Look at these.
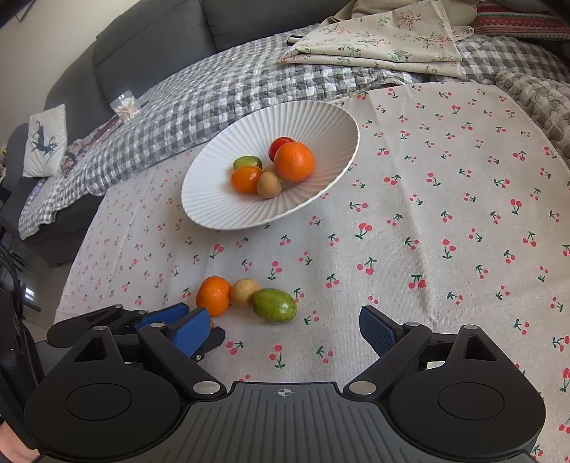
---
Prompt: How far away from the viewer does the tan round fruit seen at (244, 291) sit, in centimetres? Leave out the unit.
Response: 21.5

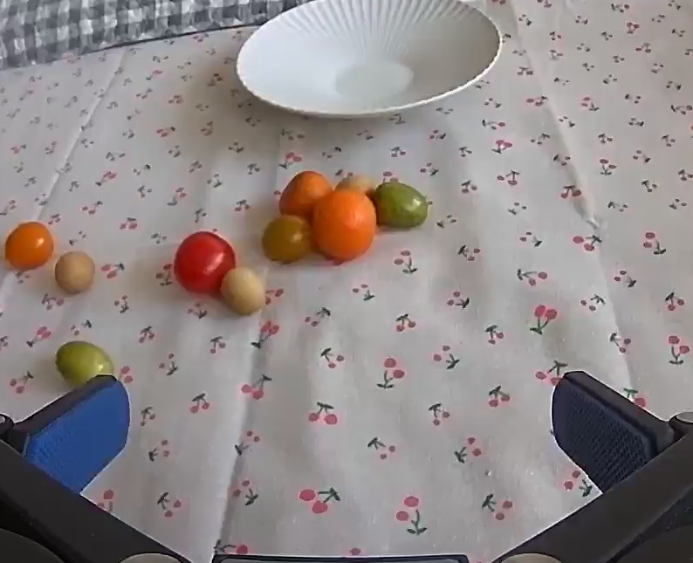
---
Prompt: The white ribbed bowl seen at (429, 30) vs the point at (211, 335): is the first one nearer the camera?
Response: no

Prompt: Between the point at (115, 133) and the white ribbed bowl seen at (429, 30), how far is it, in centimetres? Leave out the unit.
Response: 28.8

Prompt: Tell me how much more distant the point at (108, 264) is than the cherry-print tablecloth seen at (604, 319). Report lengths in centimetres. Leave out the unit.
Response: 8.6

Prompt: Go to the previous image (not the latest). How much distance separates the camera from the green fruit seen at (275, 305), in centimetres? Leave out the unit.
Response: 19.9

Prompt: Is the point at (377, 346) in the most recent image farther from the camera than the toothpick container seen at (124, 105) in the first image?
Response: no

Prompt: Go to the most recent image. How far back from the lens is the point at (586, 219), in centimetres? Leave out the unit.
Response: 38.7

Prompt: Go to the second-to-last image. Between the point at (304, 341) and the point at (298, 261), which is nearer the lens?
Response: point at (304, 341)

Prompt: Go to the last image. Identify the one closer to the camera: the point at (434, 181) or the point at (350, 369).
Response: point at (350, 369)

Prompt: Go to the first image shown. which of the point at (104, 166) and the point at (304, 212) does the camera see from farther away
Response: point at (104, 166)

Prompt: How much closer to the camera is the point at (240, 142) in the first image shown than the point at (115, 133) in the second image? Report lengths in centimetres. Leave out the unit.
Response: 19.3

